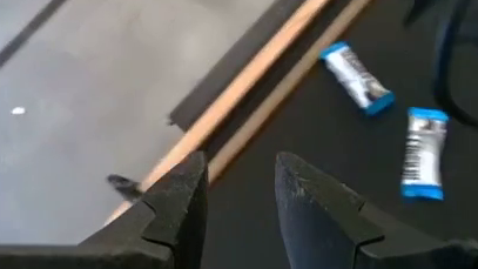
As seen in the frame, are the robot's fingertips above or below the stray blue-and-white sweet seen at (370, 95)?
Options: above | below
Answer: below
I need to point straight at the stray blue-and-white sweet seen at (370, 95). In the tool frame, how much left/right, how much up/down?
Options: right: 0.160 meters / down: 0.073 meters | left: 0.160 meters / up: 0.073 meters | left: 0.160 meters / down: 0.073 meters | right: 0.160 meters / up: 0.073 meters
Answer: right: 0.160 meters / down: 0.073 meters
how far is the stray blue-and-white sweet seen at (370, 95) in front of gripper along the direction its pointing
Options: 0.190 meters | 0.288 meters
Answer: 0.288 meters
